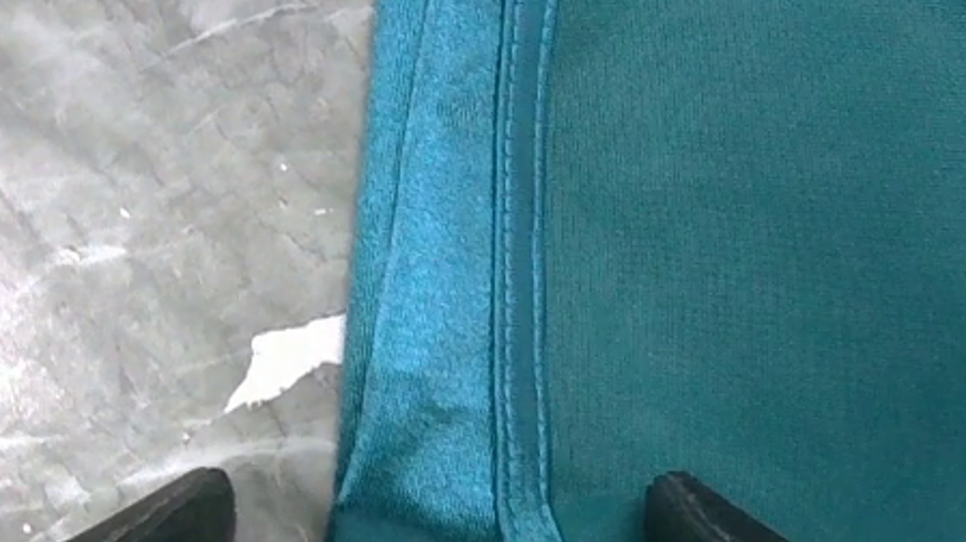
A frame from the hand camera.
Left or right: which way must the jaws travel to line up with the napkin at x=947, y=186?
right
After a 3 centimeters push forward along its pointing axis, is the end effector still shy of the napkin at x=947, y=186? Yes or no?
yes
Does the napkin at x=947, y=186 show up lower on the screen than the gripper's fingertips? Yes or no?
no
